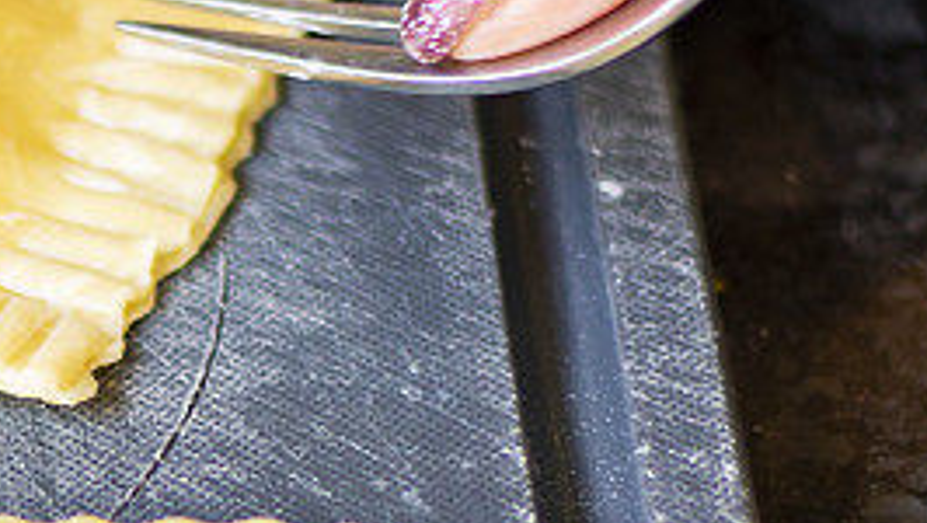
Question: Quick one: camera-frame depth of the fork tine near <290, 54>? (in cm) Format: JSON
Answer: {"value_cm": 36}

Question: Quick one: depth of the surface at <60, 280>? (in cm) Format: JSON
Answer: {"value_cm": 35}

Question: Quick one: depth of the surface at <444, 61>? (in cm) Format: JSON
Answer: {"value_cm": 35}

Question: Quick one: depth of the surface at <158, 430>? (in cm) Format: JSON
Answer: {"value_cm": 34}

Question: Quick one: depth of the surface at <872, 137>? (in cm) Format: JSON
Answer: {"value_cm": 38}

